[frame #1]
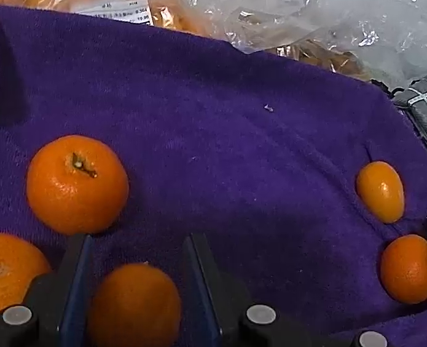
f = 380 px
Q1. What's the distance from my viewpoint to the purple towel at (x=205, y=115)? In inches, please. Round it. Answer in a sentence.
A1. The purple towel at (x=205, y=115) appears at a camera distance of 10 inches.

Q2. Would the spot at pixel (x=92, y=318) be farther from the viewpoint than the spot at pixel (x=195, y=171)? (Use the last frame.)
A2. no

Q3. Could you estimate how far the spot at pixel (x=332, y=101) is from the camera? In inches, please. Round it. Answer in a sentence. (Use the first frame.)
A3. The distance between the lens and the spot at pixel (x=332, y=101) is 12 inches.

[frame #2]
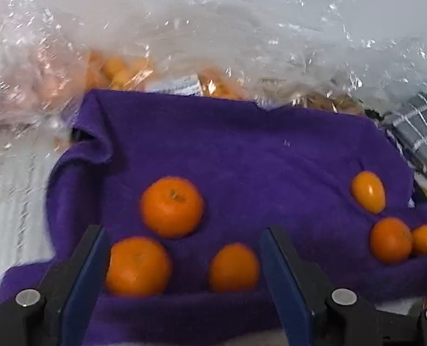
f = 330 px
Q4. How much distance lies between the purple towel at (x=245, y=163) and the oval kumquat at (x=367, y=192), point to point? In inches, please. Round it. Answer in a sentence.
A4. From the purple towel at (x=245, y=163) to the oval kumquat at (x=367, y=192) it is 5 inches.

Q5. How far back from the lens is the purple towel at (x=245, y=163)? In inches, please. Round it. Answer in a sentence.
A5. Relative to the camera, the purple towel at (x=245, y=163) sits at a depth of 12 inches.

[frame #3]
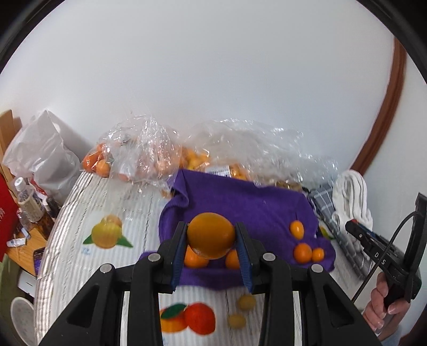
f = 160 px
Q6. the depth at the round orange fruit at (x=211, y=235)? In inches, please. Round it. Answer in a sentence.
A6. The round orange fruit at (x=211, y=235) sits 4 inches from the camera.

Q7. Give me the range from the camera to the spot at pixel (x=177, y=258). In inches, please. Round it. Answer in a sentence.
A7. The range from the camera to the spot at pixel (x=177, y=258) is 3 inches.

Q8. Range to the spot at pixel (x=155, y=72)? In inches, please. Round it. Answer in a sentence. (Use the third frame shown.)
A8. The estimated depth of the spot at pixel (x=155, y=72) from the camera is 12 inches.

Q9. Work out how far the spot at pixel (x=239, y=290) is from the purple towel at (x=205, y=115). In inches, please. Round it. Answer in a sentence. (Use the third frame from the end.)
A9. distance from the spot at pixel (x=239, y=290) to the purple towel at (x=205, y=115) is roughly 7 inches

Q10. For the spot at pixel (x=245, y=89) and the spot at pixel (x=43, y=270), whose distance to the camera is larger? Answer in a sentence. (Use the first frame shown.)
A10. Of the spot at pixel (x=245, y=89) and the spot at pixel (x=43, y=270), the one with the larger depth is the spot at pixel (x=245, y=89).

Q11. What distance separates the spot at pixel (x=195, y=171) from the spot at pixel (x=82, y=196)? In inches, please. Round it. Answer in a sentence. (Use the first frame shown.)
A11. As the crow flies, the spot at pixel (x=195, y=171) to the spot at pixel (x=82, y=196) is 3 inches.

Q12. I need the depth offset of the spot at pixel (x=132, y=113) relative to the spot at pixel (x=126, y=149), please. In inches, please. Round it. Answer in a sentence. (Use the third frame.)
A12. Subtracting the depth of the spot at pixel (x=126, y=149) from that of the spot at pixel (x=132, y=113) gives 3 inches.

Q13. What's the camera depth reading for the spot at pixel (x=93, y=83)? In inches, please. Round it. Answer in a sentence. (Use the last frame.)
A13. The distance from the camera to the spot at pixel (x=93, y=83) is 11 inches.

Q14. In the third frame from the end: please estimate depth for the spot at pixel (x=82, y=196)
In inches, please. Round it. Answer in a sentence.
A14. The camera sees the spot at pixel (x=82, y=196) at a depth of 5 inches.

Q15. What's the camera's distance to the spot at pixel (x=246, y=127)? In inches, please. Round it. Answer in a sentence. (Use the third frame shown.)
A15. Seen from the camera, the spot at pixel (x=246, y=127) lies at a depth of 15 inches.

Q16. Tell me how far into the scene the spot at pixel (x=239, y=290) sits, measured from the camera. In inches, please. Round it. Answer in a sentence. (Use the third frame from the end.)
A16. Judging by eye, the spot at pixel (x=239, y=290) is 4 inches from the camera.

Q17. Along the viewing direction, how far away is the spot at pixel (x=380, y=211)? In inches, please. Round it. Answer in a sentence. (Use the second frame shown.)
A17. The spot at pixel (x=380, y=211) is at a depth of 12 inches.

